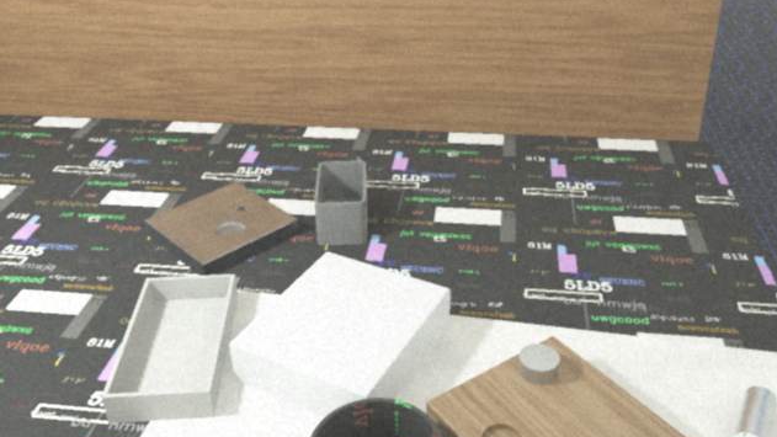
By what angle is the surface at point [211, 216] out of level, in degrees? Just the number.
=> 0
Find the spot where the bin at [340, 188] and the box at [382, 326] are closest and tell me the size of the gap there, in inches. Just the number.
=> 2
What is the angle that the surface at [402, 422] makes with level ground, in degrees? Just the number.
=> 89
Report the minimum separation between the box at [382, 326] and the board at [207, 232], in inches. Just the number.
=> 3
